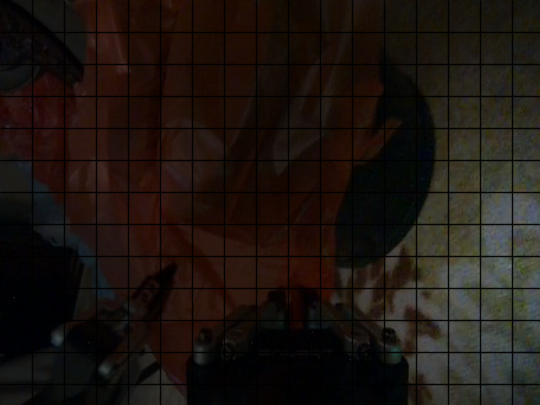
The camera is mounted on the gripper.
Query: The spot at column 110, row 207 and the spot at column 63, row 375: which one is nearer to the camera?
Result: spot at column 63, row 375
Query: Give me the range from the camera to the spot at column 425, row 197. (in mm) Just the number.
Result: 371
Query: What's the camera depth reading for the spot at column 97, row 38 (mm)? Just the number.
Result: 235
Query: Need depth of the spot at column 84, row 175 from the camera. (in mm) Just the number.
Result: 231
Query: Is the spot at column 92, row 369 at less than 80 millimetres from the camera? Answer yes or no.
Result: No.
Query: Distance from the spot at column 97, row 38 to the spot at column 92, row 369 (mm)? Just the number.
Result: 202
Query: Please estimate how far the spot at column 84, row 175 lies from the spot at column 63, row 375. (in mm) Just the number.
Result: 125
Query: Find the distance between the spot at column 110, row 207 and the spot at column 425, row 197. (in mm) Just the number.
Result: 372
